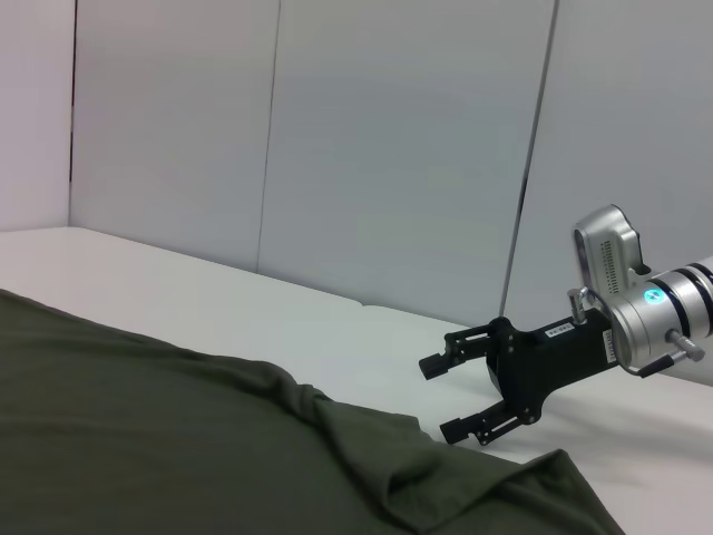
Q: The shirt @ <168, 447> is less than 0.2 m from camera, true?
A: no
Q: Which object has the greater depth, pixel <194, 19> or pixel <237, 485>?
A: pixel <194, 19>
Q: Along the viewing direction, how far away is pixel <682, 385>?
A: 0.765 m
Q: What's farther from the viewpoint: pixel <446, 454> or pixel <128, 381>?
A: pixel <128, 381>
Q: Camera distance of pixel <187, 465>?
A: 0.471 m
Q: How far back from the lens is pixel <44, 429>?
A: 0.496 m
